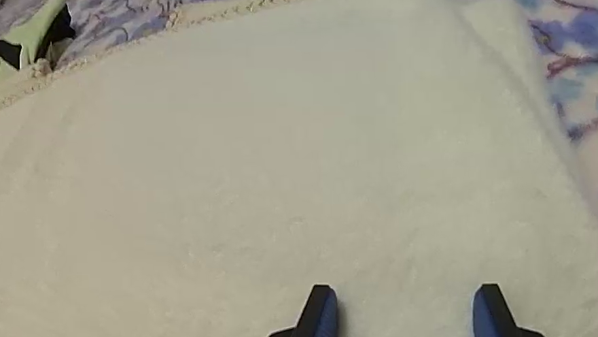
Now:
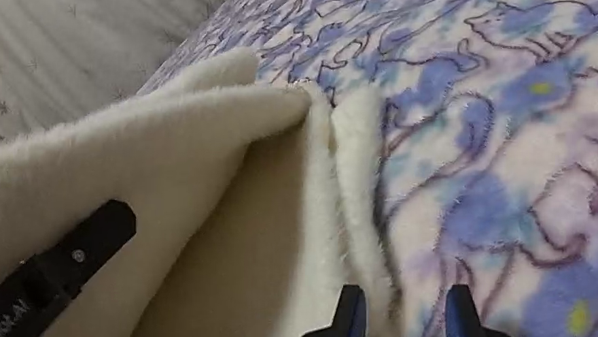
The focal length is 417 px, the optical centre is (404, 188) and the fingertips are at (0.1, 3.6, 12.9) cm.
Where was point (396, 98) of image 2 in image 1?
[541, 24]
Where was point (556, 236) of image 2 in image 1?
out of view
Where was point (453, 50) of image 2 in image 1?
out of view
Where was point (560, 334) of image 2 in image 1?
out of view
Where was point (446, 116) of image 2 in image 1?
out of view
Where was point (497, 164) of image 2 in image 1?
out of view
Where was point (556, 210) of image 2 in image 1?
out of view
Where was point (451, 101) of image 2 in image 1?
out of view
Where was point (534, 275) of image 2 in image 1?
out of view
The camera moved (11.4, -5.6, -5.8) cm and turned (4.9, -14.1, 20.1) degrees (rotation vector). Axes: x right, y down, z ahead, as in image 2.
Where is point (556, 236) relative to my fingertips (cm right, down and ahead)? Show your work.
In image 1: out of view, so can't triangulate
Depth by eye ≈ 15.1 cm
Right of the camera ≈ 5.8 cm
Down from the camera ≈ 1.8 cm
From the fingertips = (right, down, depth) - fingertips = (5.8, 1.8, 15.1) - (0.1, 3.6, 12.9) = (5.7, -1.8, 2.2) cm
If I closed now, would that point be between the fingertips? no
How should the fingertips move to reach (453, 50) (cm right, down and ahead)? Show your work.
In image 1: out of view, so can't triangulate
Depth by eye ≈ 27.6 cm
Right of the camera ≈ 3.4 cm
Down from the camera ≈ -9.5 cm
From the fingertips = (right, down, depth) - fingertips = (3.4, -9.5, 27.6) - (0.1, 3.6, 12.9) = (3.3, -13.1, 14.7) cm
If I closed now, would that point be between the fingertips? no
